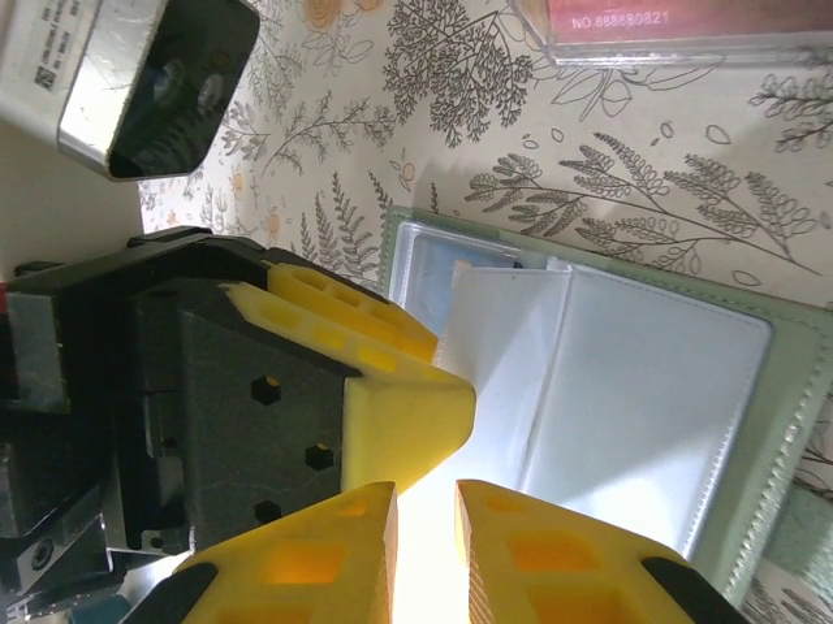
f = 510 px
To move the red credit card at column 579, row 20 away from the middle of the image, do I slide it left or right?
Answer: right
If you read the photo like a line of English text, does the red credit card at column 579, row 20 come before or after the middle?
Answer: after
